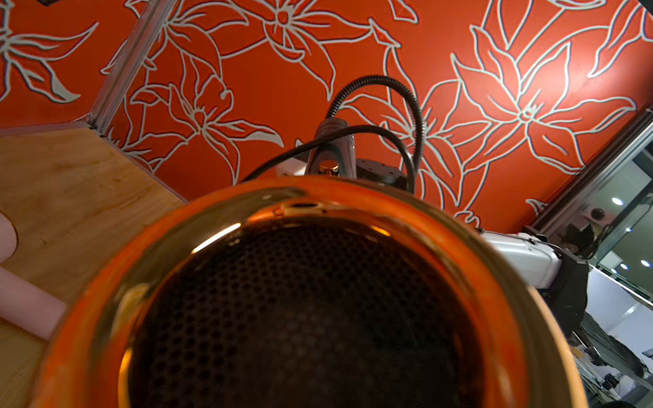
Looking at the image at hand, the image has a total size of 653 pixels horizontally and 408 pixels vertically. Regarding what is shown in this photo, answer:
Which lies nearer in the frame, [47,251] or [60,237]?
[47,251]

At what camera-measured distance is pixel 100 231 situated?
45.0 cm

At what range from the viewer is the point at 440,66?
66.2cm

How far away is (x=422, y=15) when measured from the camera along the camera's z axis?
62.8 centimetres

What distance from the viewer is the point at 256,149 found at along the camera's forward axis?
715mm

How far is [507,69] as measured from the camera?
66.7 cm

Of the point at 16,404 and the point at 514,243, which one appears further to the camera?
the point at 514,243

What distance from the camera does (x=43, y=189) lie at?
43.0cm

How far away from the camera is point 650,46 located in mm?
659

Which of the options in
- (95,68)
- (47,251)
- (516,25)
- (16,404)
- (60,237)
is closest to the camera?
(16,404)

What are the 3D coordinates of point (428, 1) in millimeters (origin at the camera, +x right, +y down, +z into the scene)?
(222, -418, 619)

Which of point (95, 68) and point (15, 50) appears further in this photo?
point (95, 68)

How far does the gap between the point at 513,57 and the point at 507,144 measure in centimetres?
18.5

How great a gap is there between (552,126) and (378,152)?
0.40m

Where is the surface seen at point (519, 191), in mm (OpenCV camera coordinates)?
(472, -34, 757)

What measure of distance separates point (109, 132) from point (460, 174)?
89.0cm

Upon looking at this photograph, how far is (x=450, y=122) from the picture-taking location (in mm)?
701

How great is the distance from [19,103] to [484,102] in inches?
37.14

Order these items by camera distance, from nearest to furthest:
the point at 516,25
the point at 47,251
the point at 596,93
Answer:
the point at 47,251
the point at 516,25
the point at 596,93

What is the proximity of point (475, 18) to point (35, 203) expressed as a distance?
88.2cm

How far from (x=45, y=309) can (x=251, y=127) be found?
0.50m

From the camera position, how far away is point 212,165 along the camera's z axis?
72.6 cm

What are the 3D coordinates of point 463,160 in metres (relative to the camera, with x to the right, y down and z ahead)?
(0.330, -0.103, 0.730)
